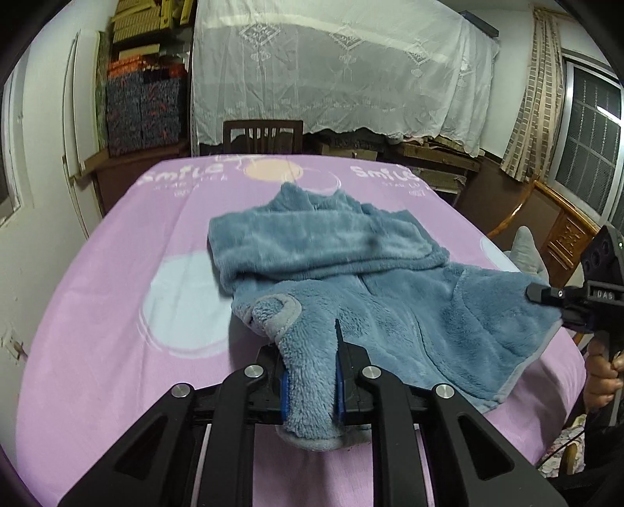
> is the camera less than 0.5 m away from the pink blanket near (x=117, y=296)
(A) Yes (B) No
A
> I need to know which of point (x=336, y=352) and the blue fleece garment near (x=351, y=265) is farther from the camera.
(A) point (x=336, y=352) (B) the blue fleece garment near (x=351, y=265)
B
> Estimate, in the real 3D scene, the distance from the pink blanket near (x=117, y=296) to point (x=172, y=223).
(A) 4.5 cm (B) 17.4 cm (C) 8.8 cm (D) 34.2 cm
B
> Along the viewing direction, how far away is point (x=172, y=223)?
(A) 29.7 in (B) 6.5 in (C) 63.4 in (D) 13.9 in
D
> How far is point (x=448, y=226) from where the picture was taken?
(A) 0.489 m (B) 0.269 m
A
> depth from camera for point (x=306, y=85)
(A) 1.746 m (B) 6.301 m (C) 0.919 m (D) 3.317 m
C
